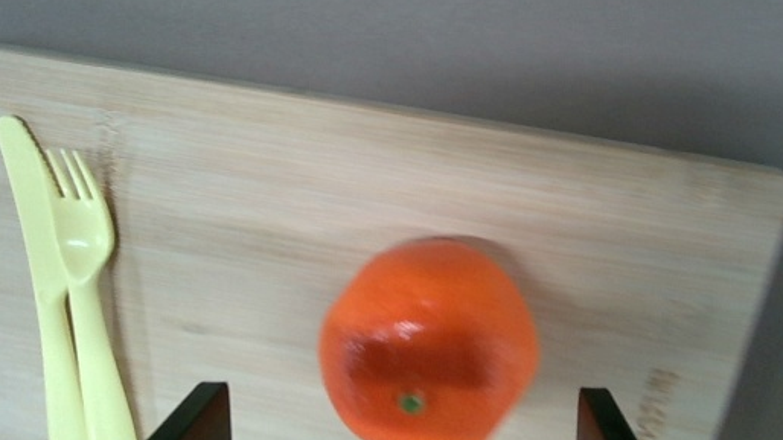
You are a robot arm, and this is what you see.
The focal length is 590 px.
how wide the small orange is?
6.6 centimetres.
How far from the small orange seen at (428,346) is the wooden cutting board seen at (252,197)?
9.9 centimetres.
